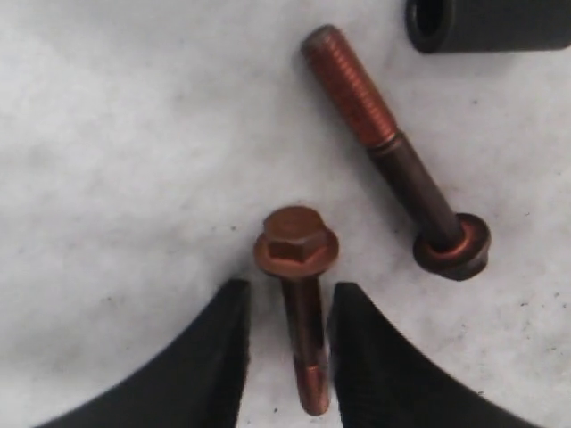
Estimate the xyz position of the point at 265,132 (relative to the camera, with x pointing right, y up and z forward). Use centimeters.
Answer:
(-0.5, 1.4, 9.6)

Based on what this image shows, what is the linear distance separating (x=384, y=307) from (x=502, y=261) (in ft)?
0.126

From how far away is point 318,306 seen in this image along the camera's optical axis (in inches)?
4.42

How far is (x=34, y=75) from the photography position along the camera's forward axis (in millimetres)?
81

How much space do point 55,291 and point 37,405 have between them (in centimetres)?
3.7

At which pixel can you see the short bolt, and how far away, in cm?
(297,253), 9.2 cm

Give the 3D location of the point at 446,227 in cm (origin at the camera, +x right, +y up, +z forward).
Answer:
(3.8, -0.8, 10.5)

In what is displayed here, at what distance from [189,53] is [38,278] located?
6.0 cm

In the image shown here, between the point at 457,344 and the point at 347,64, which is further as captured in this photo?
the point at 457,344

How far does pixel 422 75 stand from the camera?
0.099m

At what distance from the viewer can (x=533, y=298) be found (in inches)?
5.64

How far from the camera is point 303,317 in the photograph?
0.111 meters

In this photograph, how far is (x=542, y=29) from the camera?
0.084 meters

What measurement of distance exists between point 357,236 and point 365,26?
5.2cm

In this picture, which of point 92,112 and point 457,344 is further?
point 457,344

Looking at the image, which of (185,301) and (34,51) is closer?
(34,51)

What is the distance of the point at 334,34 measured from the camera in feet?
0.269

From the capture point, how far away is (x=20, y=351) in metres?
0.106
